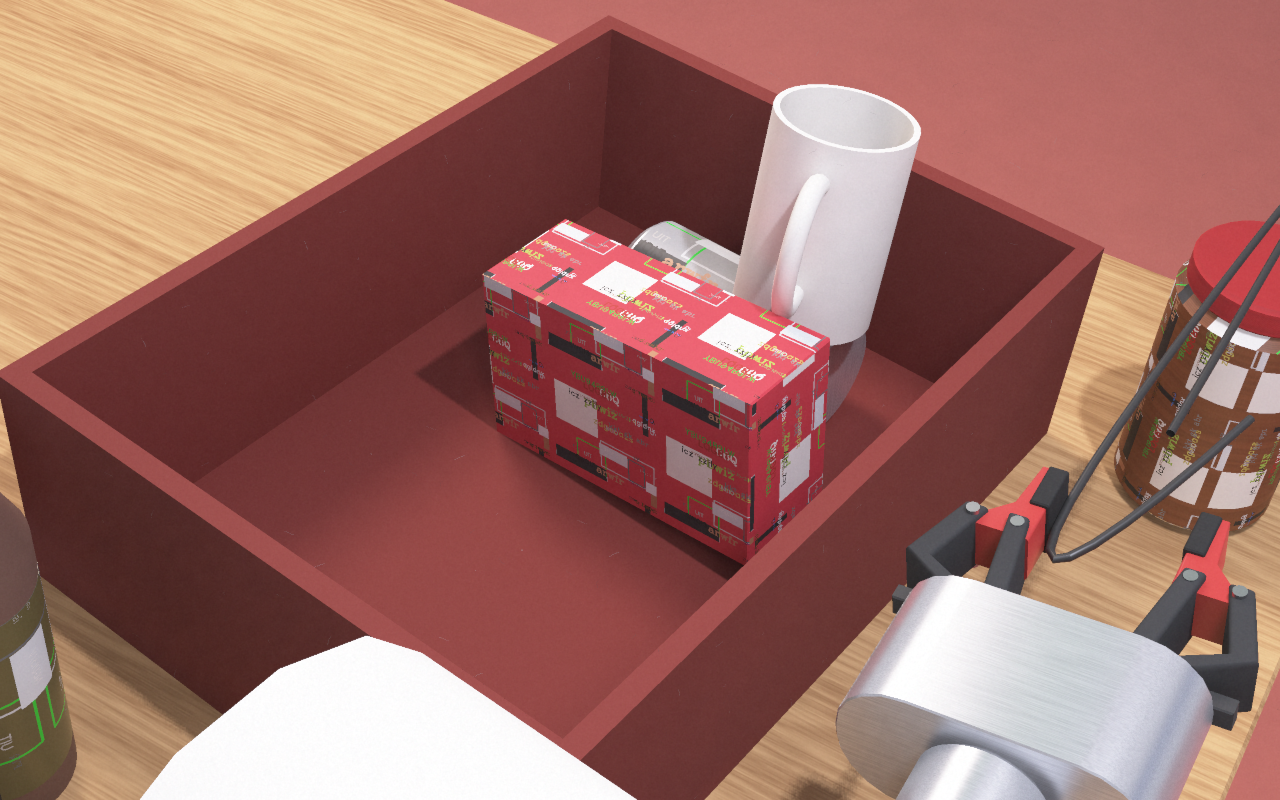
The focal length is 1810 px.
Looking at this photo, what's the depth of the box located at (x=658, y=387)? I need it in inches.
Maybe 31.4 inches.
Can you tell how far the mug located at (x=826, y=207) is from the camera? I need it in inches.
I'd say 31.8 inches.
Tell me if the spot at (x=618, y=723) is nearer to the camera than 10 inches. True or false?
false
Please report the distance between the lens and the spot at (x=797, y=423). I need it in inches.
Estimated at 31.7 inches.
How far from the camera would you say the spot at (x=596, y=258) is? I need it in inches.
33.4 inches.
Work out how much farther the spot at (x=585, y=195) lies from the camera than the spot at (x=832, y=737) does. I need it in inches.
Depth difference is 9.9 inches.
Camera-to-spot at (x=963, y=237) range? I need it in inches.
Looks like 35.2 inches.
